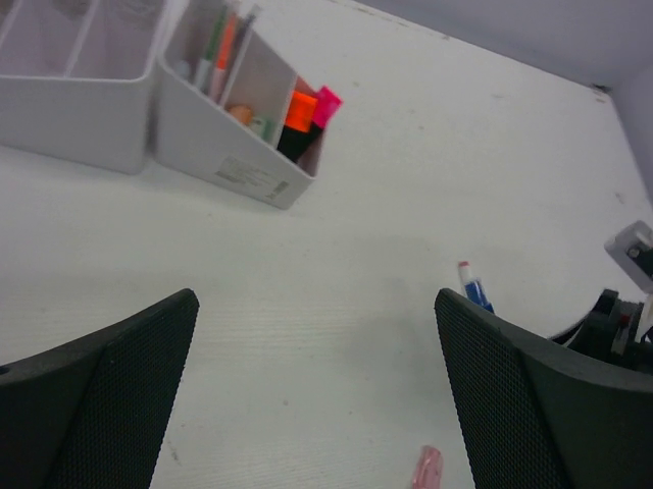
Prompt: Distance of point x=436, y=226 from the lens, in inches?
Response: 19.8 in.

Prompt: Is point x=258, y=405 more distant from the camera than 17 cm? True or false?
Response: True.

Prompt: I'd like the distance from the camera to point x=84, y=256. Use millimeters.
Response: 328 mm.

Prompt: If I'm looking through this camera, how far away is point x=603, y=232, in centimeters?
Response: 65.4 cm.

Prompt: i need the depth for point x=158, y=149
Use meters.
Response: 0.358 m.

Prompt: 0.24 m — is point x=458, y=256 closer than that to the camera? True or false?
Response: False.

